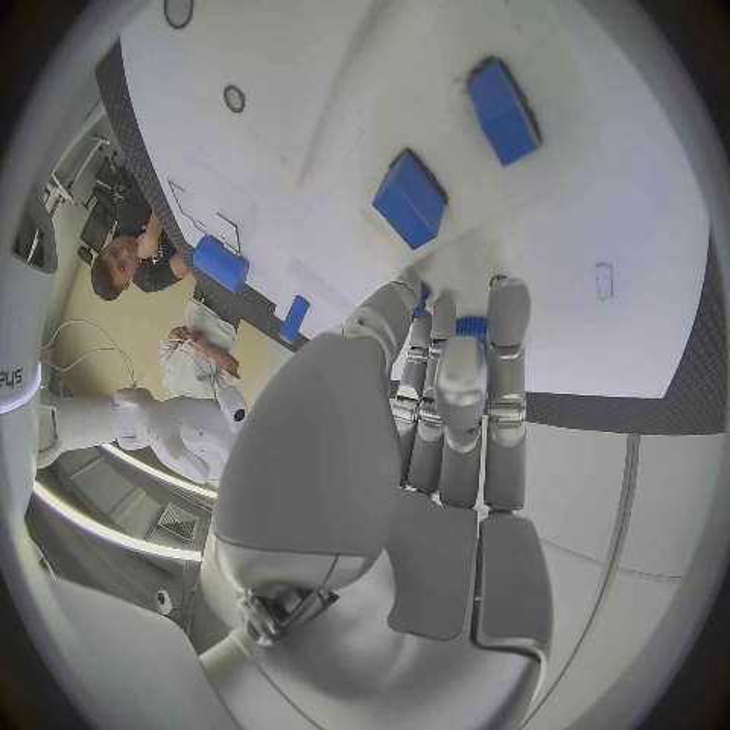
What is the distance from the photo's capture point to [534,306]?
3.68 inches

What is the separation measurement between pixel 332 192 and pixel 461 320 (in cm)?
10.4

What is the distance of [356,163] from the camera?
6.8cm

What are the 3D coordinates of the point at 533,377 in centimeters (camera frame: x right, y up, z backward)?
(14.7, -0.8, -15.0)

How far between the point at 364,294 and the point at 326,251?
41 mm

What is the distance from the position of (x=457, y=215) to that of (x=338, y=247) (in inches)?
3.04

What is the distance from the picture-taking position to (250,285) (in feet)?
0.836

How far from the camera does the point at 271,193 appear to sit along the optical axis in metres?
0.101

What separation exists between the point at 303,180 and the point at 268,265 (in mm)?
122

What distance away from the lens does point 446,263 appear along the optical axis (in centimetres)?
10.0

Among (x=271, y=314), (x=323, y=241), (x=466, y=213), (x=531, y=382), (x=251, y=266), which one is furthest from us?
(x=271, y=314)

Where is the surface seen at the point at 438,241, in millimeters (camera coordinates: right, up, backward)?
(31, 45, -83)

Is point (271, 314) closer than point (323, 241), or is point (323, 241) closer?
point (323, 241)

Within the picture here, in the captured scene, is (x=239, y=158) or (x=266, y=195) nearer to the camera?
(x=239, y=158)

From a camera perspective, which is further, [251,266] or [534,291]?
[251,266]

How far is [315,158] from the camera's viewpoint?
0.239 feet

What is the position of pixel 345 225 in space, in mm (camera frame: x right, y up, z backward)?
(-12, 62, -103)

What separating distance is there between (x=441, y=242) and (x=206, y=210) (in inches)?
6.42

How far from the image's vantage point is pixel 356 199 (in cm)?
8.5

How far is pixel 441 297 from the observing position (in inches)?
4.84

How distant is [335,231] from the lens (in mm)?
110

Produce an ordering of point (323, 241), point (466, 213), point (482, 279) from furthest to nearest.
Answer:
point (323, 241)
point (482, 279)
point (466, 213)

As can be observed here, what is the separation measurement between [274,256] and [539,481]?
0.944m
